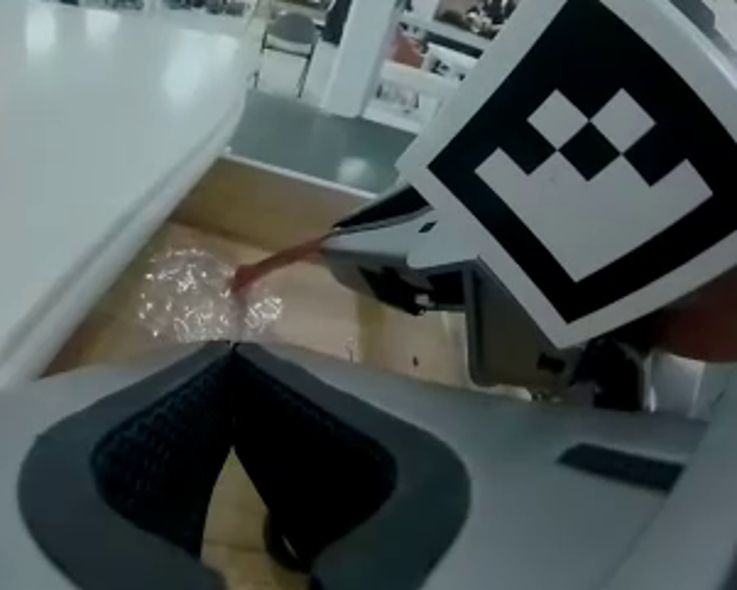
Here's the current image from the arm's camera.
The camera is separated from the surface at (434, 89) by 267.3 cm.
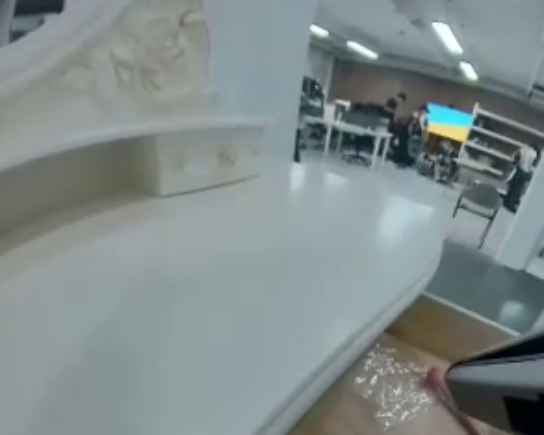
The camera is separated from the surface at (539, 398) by 5.4 cm.
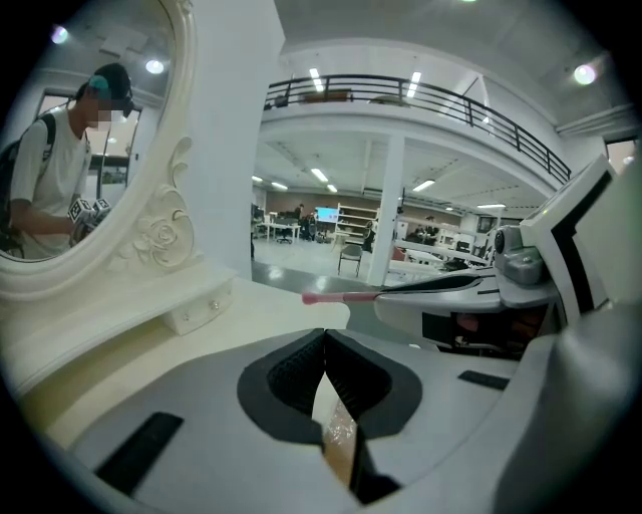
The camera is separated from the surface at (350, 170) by 389.7 cm.
